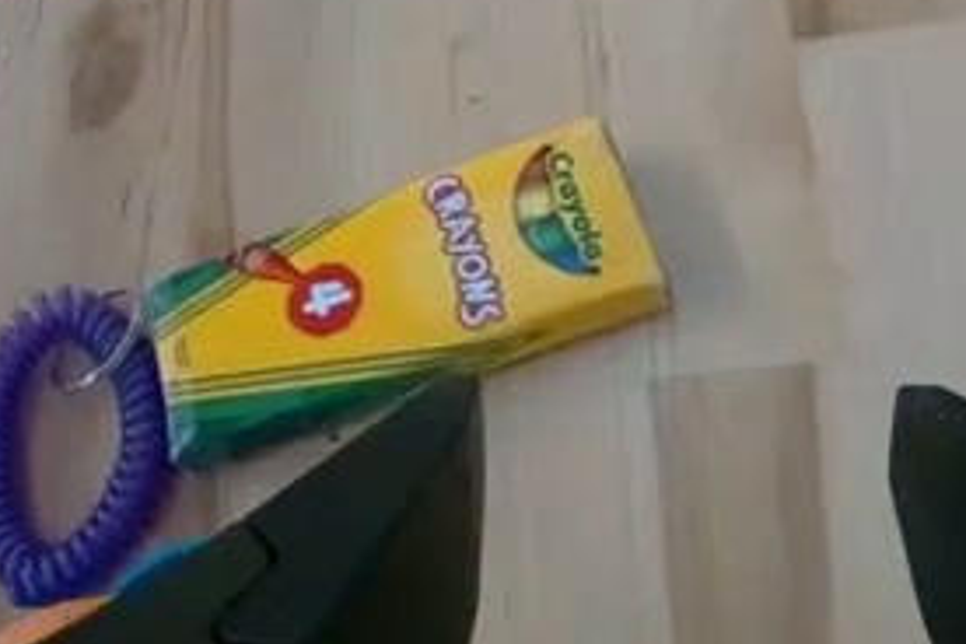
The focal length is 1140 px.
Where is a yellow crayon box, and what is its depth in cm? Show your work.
Location: (484, 264)
Opposite edges: (163, 373), (636, 210)
Size in the image = sqrt((636 - 163)^2 + (373 - 210)^2) = 500 px
Physical size: about 9.5 cm
Distance = focal length * physical size / size in the image = 1140 * 9.5 / 500 = 21.7 cm
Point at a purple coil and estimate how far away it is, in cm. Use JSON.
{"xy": [50, 572], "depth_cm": 20.6}
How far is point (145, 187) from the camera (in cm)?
24.7
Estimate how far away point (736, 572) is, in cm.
19.7
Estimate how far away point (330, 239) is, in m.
0.222
